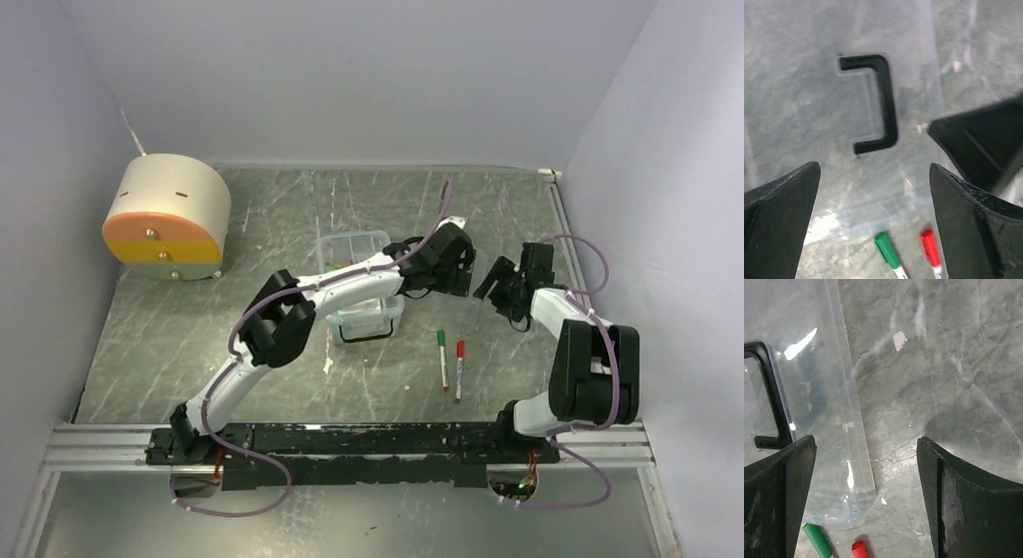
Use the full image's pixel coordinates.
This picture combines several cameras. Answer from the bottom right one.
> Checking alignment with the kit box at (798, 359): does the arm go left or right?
left
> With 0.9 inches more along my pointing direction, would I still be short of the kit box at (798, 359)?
yes
